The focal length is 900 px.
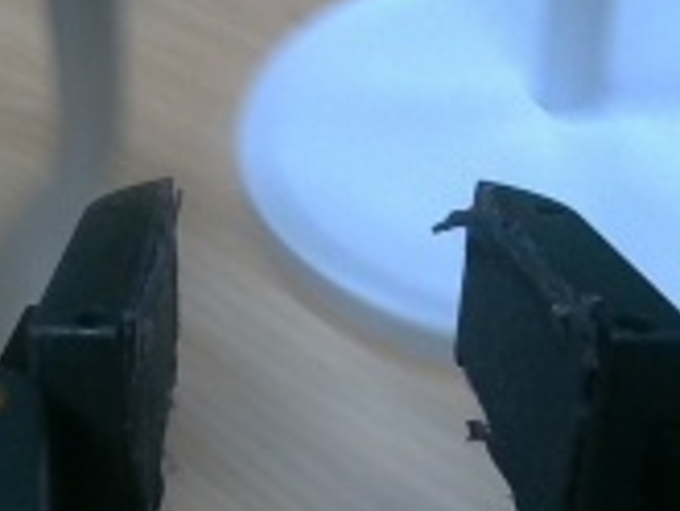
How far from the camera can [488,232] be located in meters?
0.098

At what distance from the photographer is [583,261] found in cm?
8.8

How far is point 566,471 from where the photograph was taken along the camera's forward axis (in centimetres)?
8.1

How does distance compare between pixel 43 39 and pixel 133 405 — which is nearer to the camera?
pixel 133 405

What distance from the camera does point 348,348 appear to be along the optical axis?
235 millimetres

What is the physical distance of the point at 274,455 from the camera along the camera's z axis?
213 mm

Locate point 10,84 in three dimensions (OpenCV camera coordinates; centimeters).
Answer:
(-13.6, -7.1, 35.3)

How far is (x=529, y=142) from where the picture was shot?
0.275 metres

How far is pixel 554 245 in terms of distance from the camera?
3.60 inches

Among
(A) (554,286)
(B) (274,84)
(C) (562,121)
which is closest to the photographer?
(A) (554,286)

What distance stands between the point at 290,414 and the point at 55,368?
152mm

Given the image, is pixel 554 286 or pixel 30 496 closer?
pixel 30 496

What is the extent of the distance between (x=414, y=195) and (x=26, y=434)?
0.663ft

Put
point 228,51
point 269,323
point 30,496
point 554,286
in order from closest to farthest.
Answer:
point 30,496, point 554,286, point 269,323, point 228,51

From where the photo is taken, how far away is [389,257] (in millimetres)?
243

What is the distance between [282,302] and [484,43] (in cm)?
12.9

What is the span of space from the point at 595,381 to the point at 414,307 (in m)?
0.151

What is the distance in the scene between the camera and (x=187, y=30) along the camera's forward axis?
1.210 feet

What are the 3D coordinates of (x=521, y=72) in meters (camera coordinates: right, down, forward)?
(0.059, -0.061, 0.302)

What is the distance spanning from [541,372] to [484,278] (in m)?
0.017

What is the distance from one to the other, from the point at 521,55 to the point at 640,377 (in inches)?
9.74

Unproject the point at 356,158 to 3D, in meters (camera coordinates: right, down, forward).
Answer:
(0.004, -0.030, 0.276)

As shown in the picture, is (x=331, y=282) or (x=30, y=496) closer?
(x=30, y=496)
